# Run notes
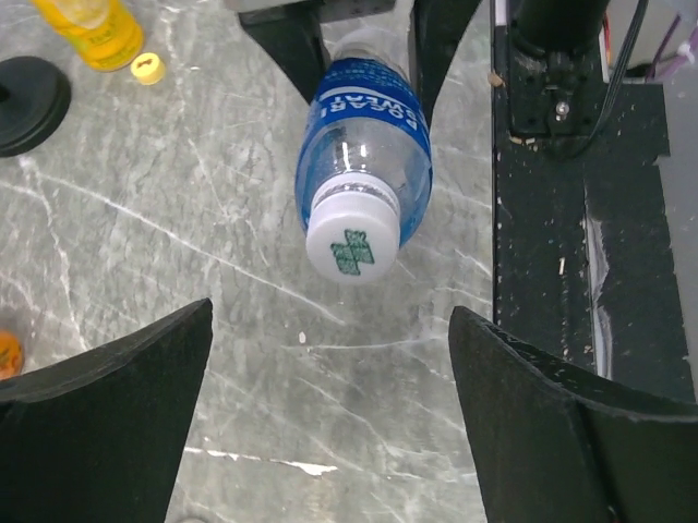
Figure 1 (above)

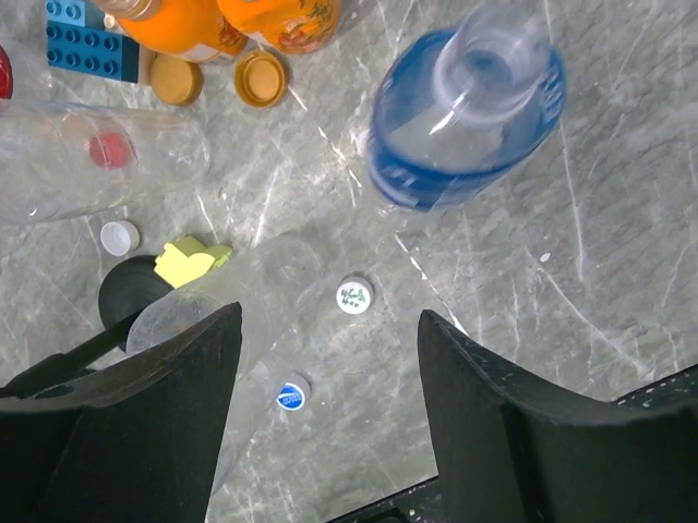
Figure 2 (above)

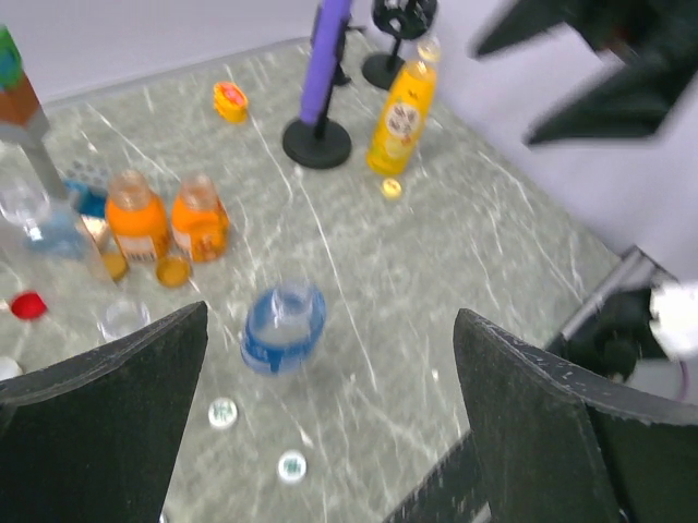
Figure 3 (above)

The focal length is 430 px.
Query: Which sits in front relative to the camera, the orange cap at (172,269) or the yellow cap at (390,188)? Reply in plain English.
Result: Going with the orange cap.
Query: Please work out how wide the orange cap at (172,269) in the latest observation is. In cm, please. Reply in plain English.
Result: Somewhere near 4.1 centimetres.
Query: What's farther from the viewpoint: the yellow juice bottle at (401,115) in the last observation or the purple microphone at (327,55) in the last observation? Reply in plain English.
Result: The yellow juice bottle, by depth.
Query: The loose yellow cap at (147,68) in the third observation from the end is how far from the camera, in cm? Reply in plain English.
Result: Estimated at 41.2 centimetres.
